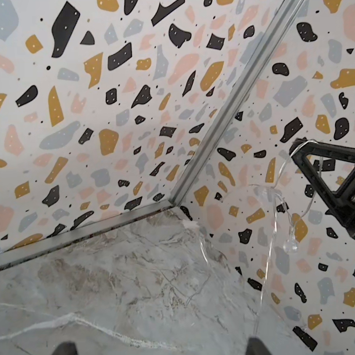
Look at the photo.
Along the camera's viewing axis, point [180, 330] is 56 centimeters out.
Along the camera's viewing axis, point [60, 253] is 54 centimeters out.
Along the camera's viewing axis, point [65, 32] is 36 centimeters out.
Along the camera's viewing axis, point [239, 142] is 78 centimeters out.
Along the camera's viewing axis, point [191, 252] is 73 centimeters out.
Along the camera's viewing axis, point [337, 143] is 68 centimeters out.
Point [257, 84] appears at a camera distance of 74 centimeters.
